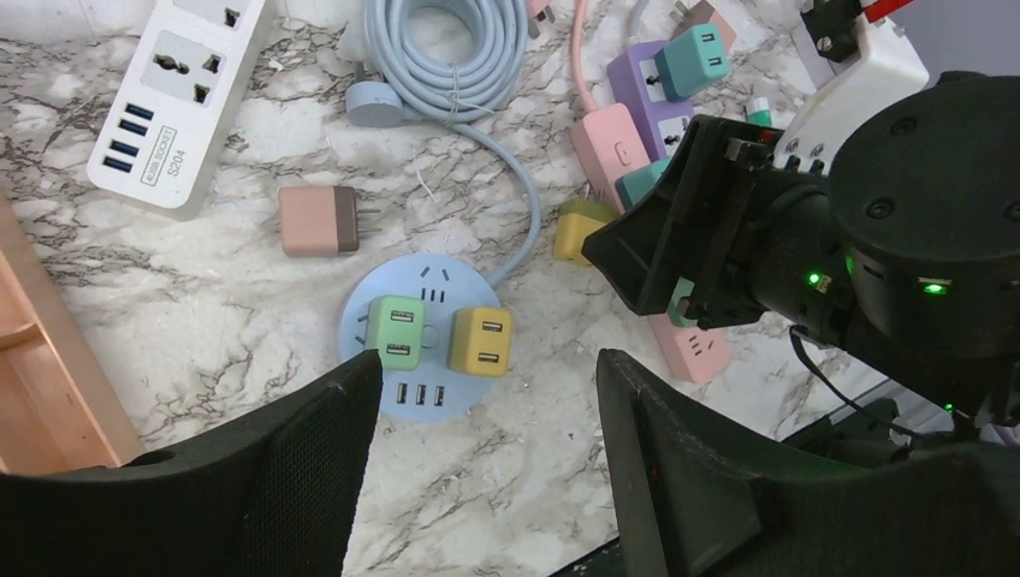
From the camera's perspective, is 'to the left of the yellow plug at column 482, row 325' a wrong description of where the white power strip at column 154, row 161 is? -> no
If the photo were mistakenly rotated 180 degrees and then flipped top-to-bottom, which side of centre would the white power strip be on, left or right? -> right
